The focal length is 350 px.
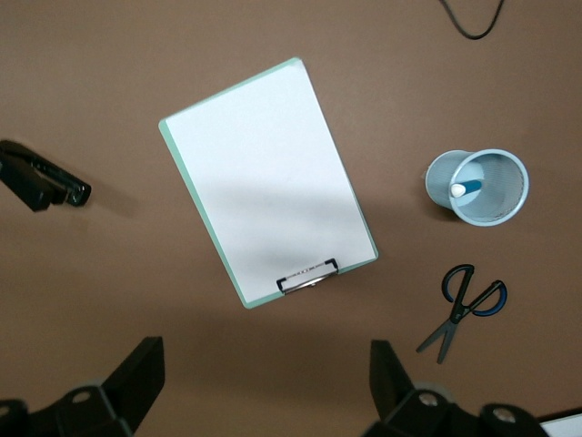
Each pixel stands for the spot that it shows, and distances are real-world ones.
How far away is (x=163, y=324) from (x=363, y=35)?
52.4cm

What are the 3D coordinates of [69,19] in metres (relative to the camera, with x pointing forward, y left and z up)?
(0.485, 0.311, 0.279)

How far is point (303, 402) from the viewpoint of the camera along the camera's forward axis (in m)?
0.579

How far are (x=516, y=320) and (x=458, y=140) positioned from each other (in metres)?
0.288

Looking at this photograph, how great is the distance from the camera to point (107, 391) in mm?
113

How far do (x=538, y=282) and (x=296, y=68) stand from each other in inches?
18.54

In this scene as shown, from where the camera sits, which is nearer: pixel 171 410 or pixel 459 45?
pixel 459 45

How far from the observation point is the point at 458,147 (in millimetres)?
488

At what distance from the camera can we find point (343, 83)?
0.481 metres

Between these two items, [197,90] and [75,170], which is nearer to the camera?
[197,90]

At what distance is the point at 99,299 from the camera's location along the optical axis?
564mm

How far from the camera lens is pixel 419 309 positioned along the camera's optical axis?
21.11 inches

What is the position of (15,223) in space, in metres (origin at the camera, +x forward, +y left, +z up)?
(0.547, 0.437, -0.005)

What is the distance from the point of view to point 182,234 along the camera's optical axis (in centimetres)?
53.5

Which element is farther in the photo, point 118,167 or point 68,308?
point 68,308

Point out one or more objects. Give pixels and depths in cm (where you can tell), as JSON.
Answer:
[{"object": "clipboard", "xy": [266, 183], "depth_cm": 51.2}, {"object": "scissors", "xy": [463, 309], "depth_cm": 52.7}, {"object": "blue mesh cup", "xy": [479, 187]}]

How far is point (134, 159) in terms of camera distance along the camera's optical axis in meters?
0.518

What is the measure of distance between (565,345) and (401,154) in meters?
0.390
